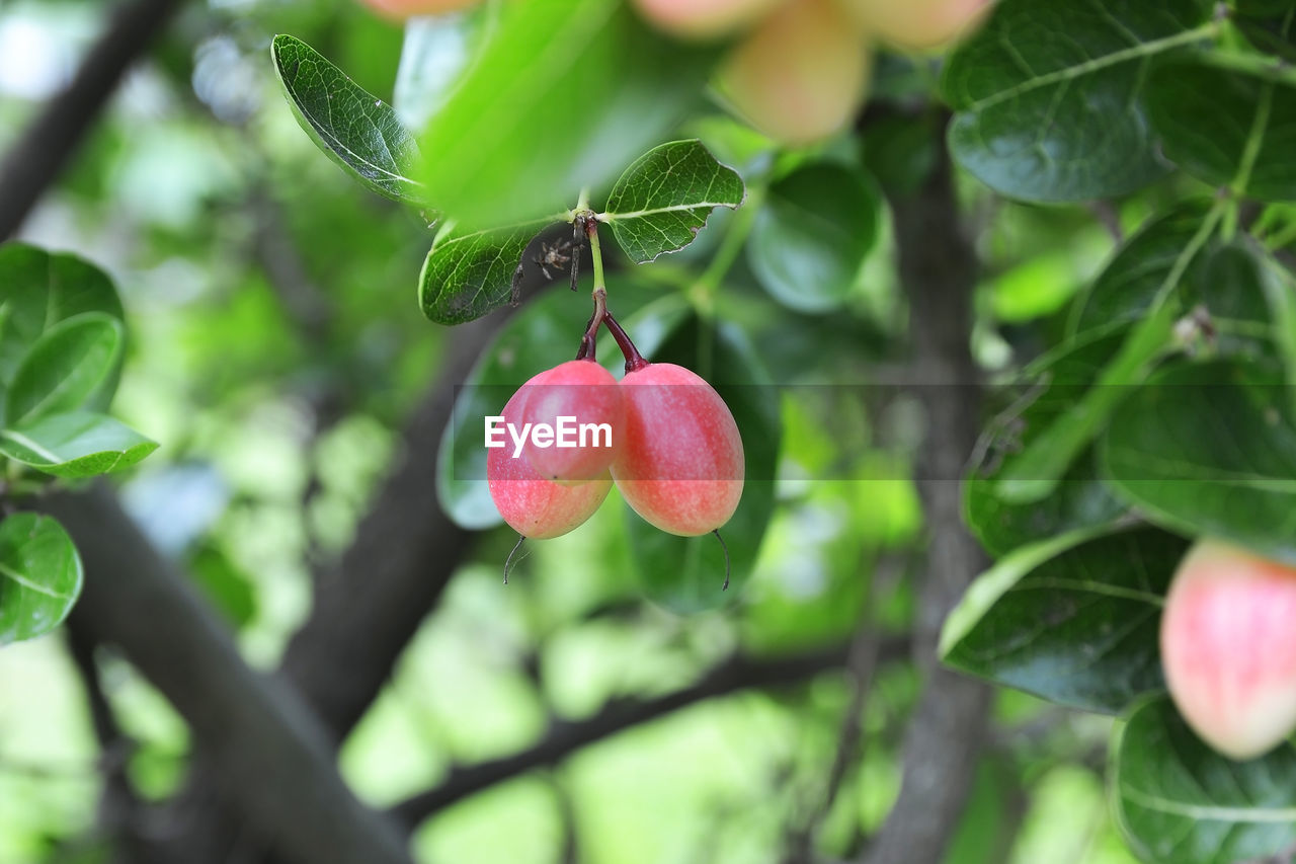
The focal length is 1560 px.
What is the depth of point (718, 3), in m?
0.15
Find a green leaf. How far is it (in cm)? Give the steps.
Location: (1109, 383)
Endpoints: (1018, 502), (1222, 209)
Size in pixels = √((1222 - 1018)² + (502 - 209)²) = 357 px
Real size ≈ 5.7 cm
Distance from the camera = focal length × real size / size in pixels = 1560 × 5.7 / 357 = 24.9 cm
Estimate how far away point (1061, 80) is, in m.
0.23
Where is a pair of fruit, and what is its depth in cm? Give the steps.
Location: (637, 453)
Endpoints: (486, 458), (740, 445)
Size in pixels = √((740 - 486)² + (458 - 445)²) = 254 px
Real size ≈ 3.0 cm
Distance from the camera = focal length × real size / size in pixels = 1560 × 3.0 / 254 = 18.4 cm
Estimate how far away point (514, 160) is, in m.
0.15
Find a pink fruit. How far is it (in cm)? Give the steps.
Location: (678, 452)
Endpoints: (657, 364), (698, 534)
Size in pixels = √((698 - 657)² + (534 - 364)²) = 175 px
Real size ≈ 2.1 cm
Distance from the camera = focal length × real size / size in pixels = 1560 × 2.1 / 175 = 18.7 cm
